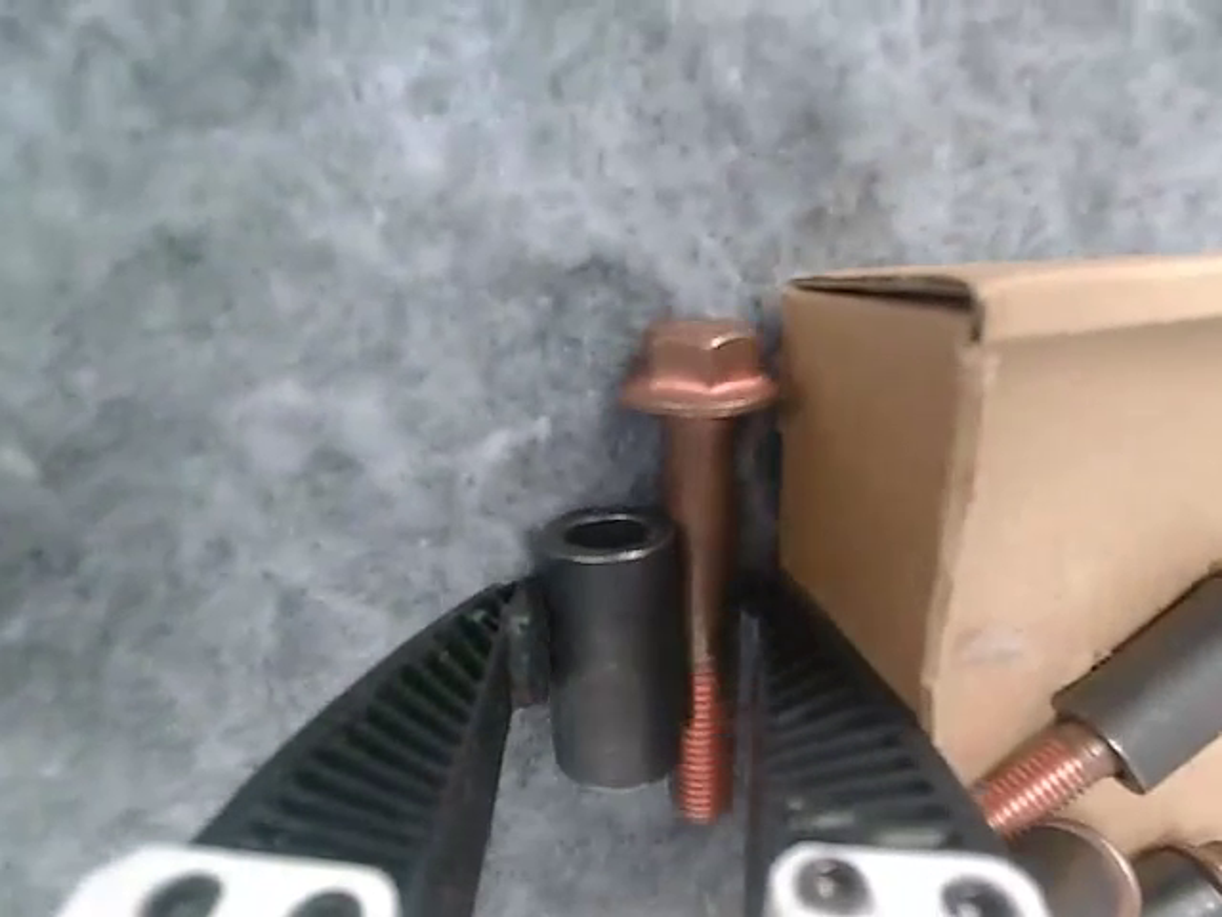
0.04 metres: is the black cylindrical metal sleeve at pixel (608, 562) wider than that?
No
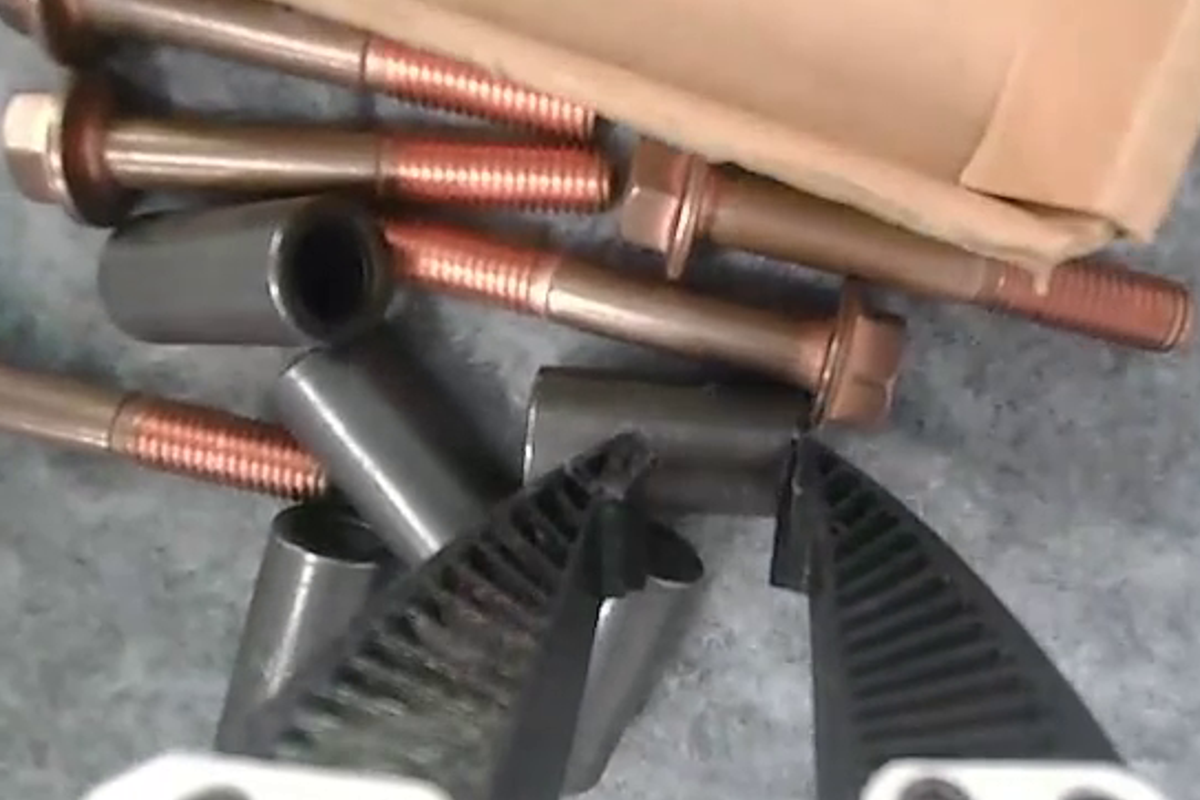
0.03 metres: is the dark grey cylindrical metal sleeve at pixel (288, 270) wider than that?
No
